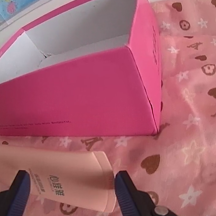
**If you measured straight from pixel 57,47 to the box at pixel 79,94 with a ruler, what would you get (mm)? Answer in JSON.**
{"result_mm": 299}

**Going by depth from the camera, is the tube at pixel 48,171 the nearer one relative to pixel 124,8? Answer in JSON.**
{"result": true}

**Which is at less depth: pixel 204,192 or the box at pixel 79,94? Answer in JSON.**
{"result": "pixel 204,192"}

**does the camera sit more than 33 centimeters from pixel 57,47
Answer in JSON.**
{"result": true}

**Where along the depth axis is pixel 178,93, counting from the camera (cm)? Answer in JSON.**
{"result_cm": 21.9}

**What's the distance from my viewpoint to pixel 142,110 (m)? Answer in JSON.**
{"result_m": 0.171}

